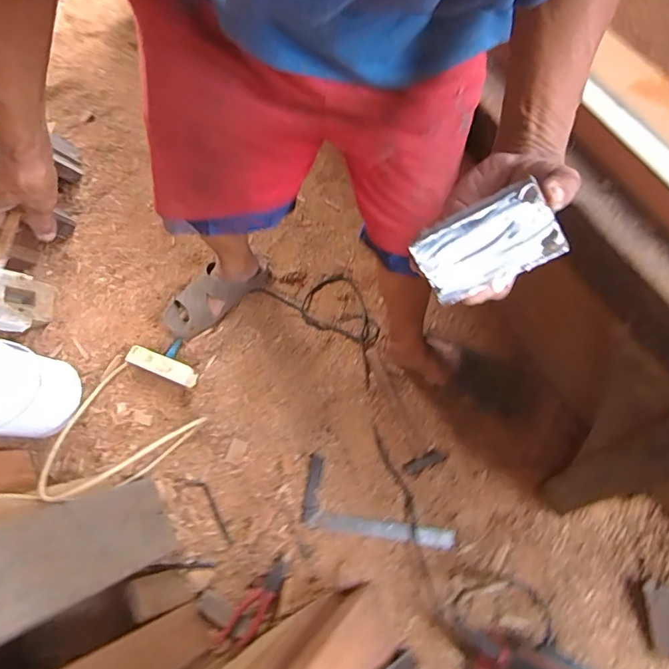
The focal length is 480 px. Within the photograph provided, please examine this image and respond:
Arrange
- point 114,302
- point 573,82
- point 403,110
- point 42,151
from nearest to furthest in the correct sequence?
point 573,82 < point 42,151 < point 403,110 < point 114,302

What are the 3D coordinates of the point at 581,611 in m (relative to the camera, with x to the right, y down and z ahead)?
(0.436, 0.486, 0.863)

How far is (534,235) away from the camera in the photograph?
340mm

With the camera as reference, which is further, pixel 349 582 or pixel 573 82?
pixel 349 582

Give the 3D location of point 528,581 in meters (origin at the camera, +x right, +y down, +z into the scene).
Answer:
(0.354, 0.448, 0.890)

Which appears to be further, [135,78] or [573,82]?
[135,78]

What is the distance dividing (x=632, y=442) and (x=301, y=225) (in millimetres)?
885

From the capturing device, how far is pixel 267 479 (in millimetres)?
971

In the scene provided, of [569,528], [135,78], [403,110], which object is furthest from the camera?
[135,78]

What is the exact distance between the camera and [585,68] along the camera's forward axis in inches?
15.49

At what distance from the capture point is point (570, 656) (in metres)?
0.83

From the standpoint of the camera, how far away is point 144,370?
3.546 feet

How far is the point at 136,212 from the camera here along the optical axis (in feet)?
4.08

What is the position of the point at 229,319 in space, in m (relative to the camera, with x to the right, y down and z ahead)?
(-0.241, -0.036, 1.094)

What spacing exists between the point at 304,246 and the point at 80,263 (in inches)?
22.33

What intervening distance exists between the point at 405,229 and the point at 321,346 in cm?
49.8

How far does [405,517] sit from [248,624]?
1.124ft

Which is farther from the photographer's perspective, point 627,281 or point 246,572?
point 246,572

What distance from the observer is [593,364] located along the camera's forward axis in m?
0.94

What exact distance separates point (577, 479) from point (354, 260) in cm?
68.8

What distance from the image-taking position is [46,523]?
76.2 cm

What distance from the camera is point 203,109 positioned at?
544mm

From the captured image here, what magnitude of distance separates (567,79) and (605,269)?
22.9 cm
